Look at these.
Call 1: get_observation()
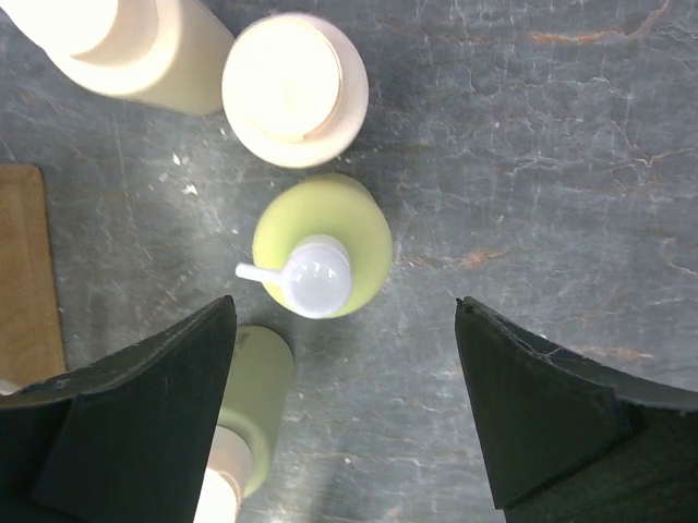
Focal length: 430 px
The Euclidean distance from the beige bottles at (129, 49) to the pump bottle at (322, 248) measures 0.12 m.
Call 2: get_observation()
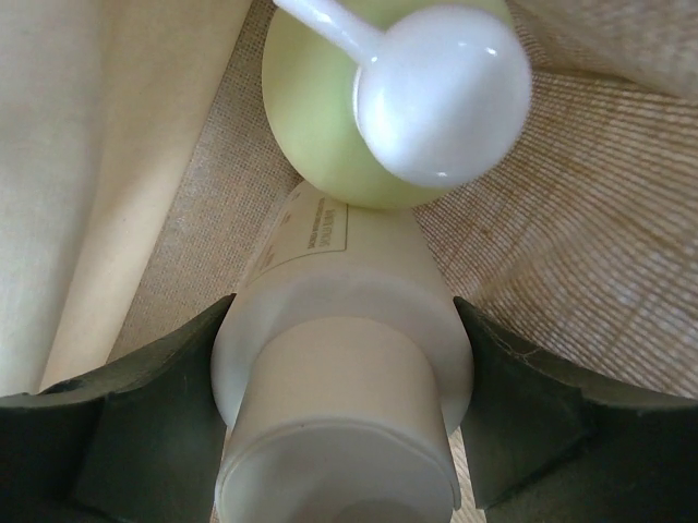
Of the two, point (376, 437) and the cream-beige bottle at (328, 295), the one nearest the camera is point (376, 437).
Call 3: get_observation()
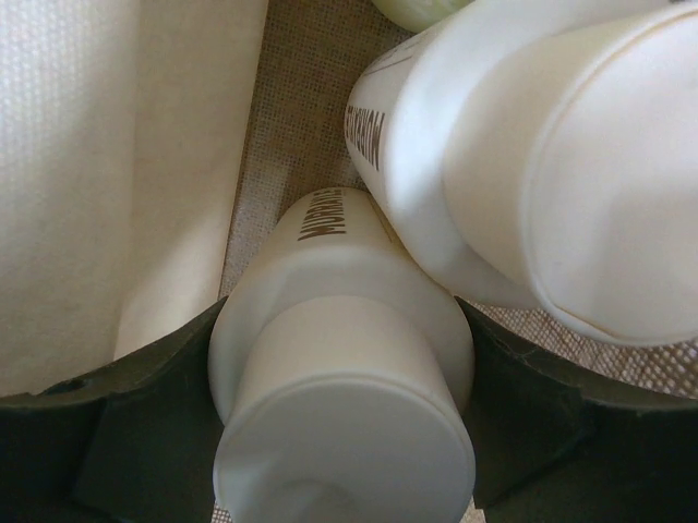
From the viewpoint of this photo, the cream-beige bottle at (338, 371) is 0.07 m away.
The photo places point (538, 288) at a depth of 0.07 m.
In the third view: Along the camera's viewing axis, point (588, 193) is 0.06 m out.
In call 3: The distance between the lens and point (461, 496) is 0.08 m.
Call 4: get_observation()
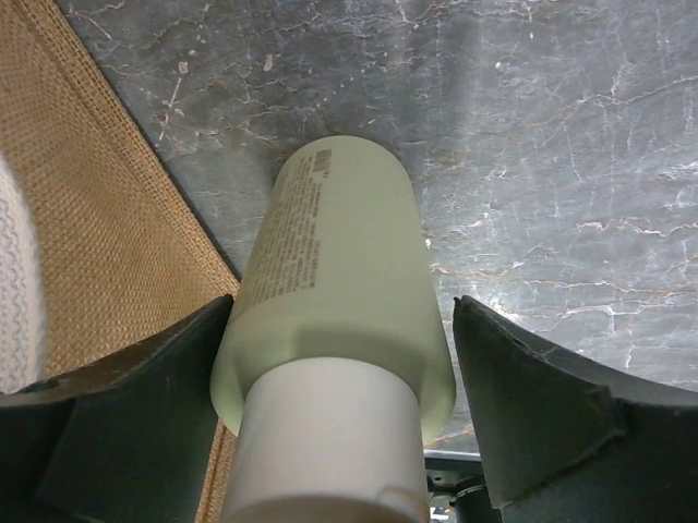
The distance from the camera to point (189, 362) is 0.11 m.
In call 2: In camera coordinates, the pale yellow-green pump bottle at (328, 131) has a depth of 0.12 m.
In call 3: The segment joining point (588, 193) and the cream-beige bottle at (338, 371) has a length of 0.05 m.
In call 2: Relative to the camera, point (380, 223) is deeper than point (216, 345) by 0.03 m.
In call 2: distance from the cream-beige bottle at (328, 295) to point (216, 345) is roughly 0.03 m
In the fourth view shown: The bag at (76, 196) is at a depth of 0.16 m.
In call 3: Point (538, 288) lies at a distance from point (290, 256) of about 0.06 m.
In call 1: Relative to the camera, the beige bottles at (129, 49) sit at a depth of 0.18 m.
